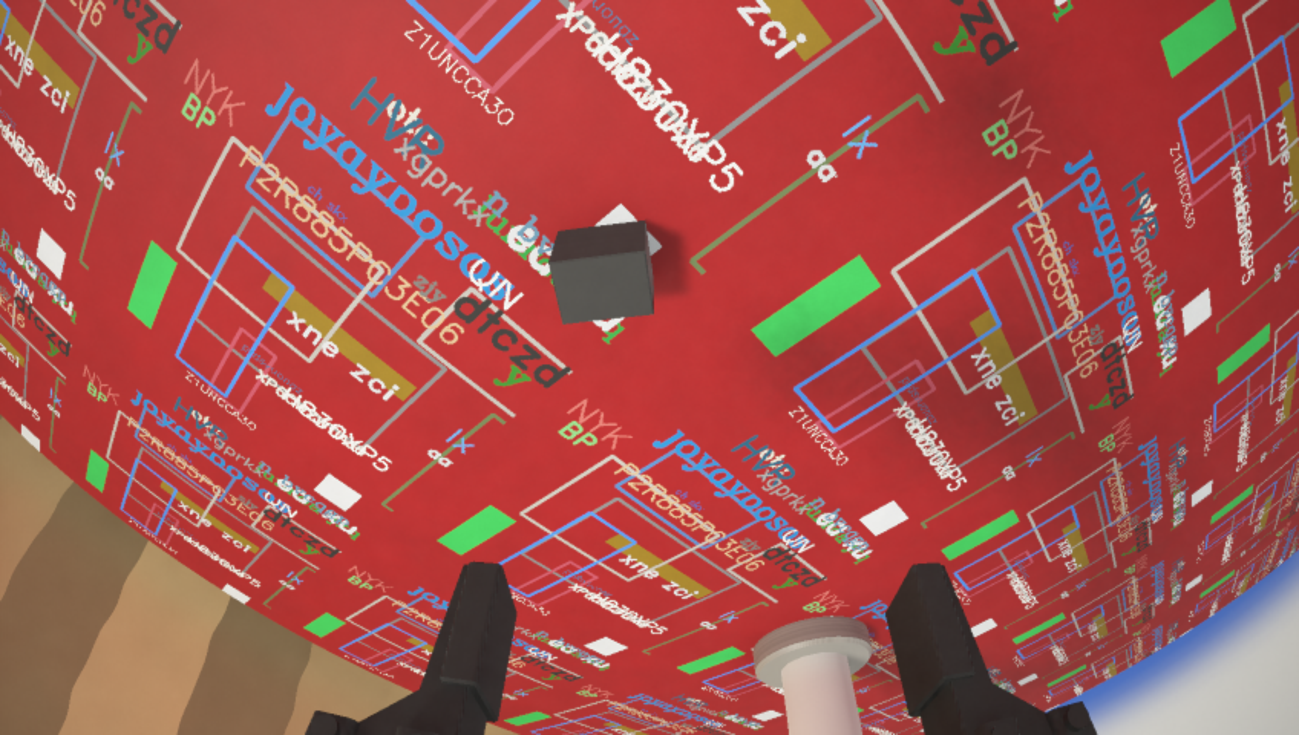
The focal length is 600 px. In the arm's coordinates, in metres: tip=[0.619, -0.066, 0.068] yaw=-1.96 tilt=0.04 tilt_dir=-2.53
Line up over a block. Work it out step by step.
Block: pixel (602, 273)
Spot straight below the gripper: (676, 243)
Offset right in the image ≈ -0.025 m
Offset up in the image ≈ 0.001 m
Image right, in the arm's axes = (cos(yaw), sin(yaw)) = (cos(-1.96), sin(-1.96)) = (-0.379, -0.925)
Image up, in the arm's axes = (-sin(yaw), cos(yaw)) = (0.925, -0.379)
Move = offset right × image right + offset up × image up = -0.025 × (-0.379, -0.925) + 0.001 × (0.925, -0.379) = (0.010, 0.023) m
New position = tip + move = (0.619, -0.066) + (0.010, 0.023) = (0.629, -0.043) m
Length of the move = √(0.010² + 0.023²) = 0.025 m
Lined up before the move (within 0.02 m)? 0.025 ≥ 0.02, so no
